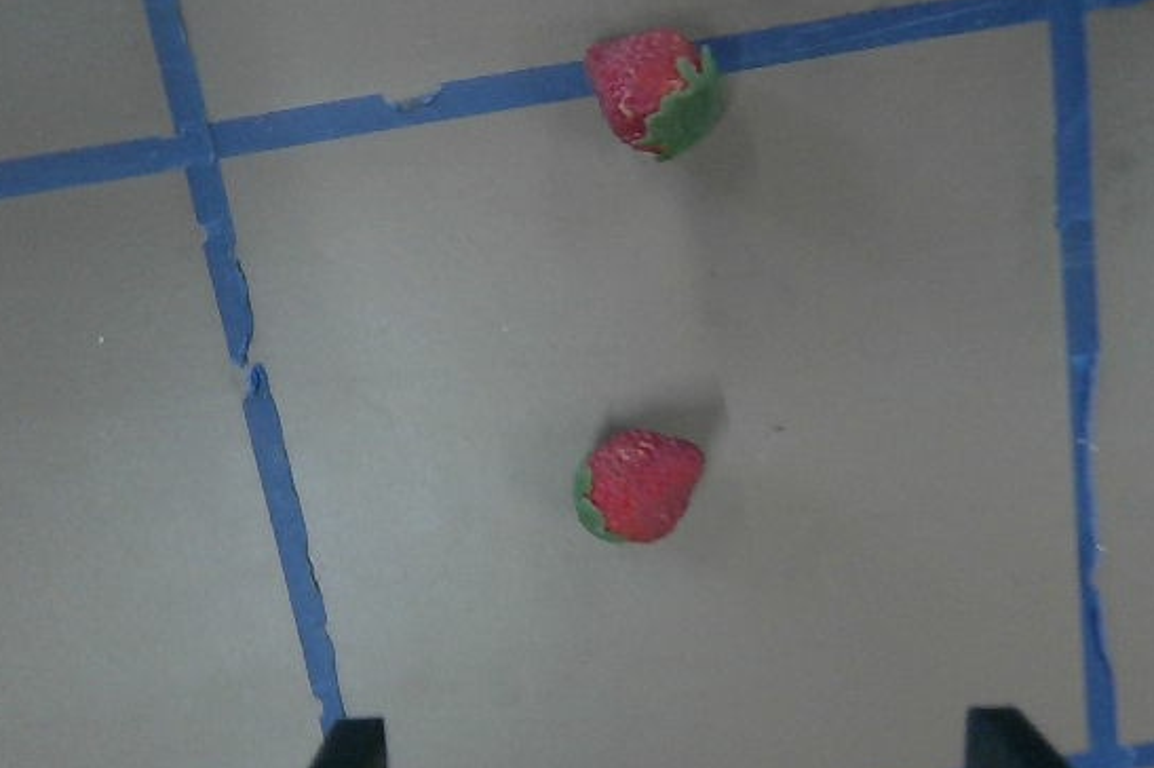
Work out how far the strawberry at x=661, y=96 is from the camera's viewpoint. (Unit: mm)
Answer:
246 millimeters
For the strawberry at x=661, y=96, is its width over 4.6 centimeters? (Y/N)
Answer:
N
